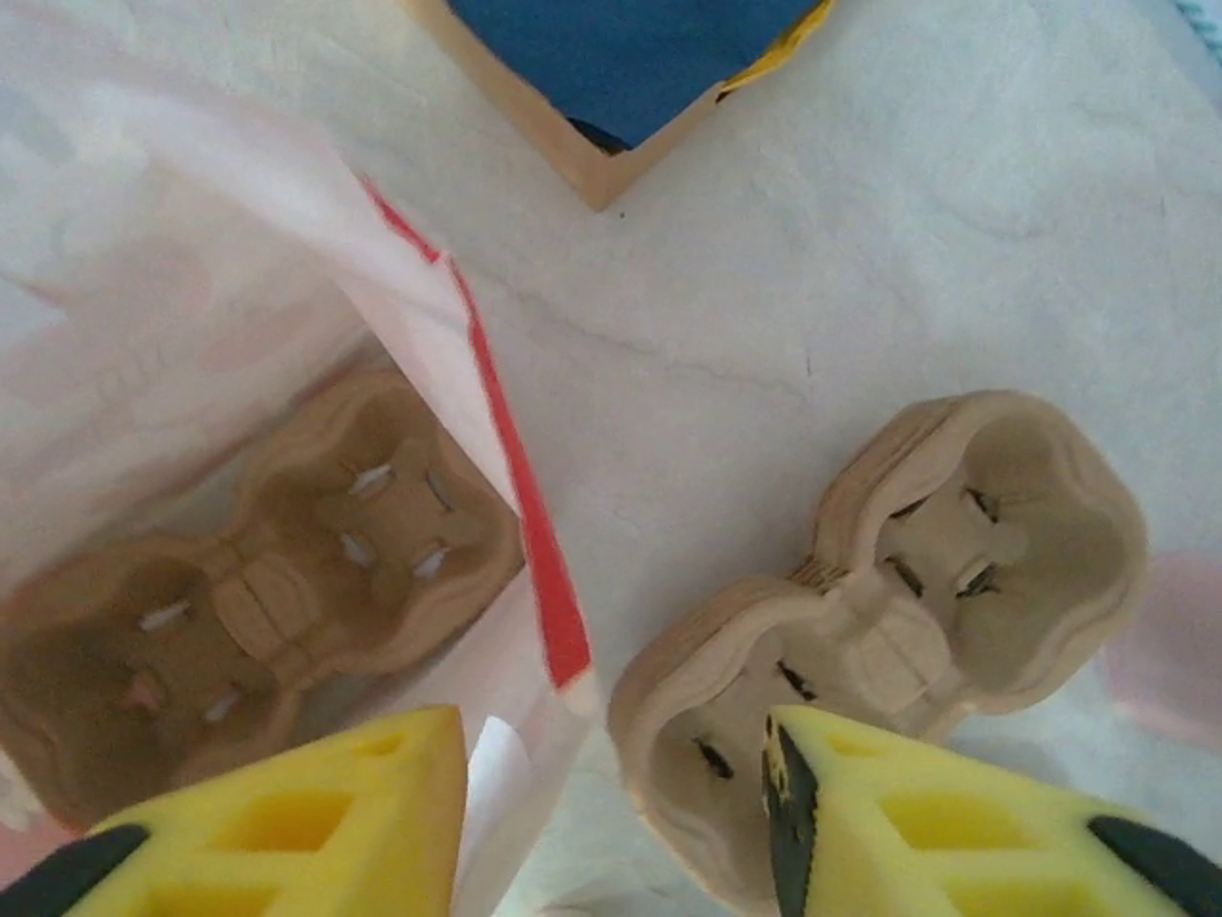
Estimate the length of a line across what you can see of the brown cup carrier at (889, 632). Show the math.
Physical size ≈ 21.2 cm
Opposite edges: (664, 840), (1091, 447)
Apparent size = √((1091 − 664)² + (840 − 447)²) = 580 px
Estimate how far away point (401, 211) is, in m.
0.34
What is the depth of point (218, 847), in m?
0.06
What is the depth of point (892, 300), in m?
0.36
